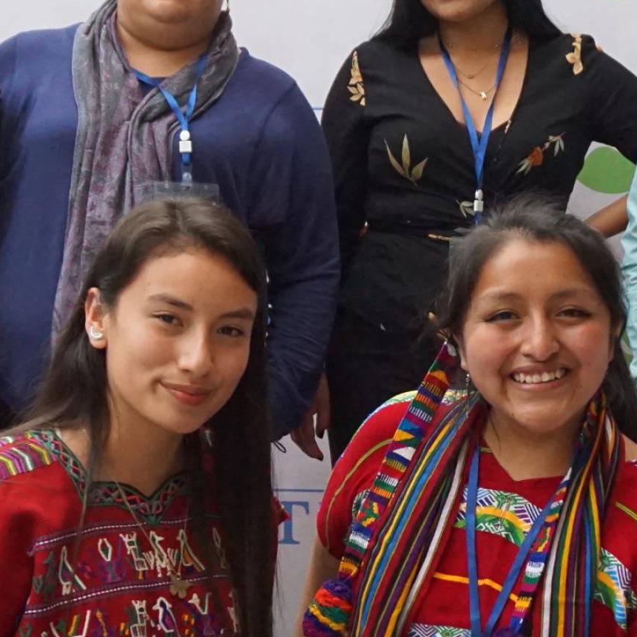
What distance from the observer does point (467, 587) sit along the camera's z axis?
5.81 ft

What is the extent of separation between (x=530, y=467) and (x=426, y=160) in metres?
0.85

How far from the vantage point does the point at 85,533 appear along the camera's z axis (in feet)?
5.51

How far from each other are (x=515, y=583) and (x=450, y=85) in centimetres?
117

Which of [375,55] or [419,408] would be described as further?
[375,55]

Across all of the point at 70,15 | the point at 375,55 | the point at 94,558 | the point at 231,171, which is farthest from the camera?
the point at 70,15

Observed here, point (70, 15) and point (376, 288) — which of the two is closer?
point (376, 288)

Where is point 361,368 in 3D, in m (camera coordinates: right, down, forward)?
(0.08, 0.10, 2.60)

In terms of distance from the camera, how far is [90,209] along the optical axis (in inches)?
86.3

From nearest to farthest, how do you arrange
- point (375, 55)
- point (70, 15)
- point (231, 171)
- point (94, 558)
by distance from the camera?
point (94, 558), point (231, 171), point (375, 55), point (70, 15)

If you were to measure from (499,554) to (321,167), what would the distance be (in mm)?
874

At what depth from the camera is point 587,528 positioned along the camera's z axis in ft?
5.67

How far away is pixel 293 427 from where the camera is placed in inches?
92.5

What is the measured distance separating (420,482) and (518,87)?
1.02 meters

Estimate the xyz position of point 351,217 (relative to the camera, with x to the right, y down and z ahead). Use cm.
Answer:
(7, -20, 267)

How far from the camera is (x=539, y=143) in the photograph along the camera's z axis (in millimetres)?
2510

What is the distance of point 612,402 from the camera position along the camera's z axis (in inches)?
76.4

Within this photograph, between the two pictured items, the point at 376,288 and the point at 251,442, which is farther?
the point at 376,288

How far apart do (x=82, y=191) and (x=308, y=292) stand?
0.44 meters

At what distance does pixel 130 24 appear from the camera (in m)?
2.32

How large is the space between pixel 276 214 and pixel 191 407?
2.16 feet

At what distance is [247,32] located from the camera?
3.13 meters

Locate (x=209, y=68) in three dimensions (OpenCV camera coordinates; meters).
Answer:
(-0.19, -0.44, 2.30)
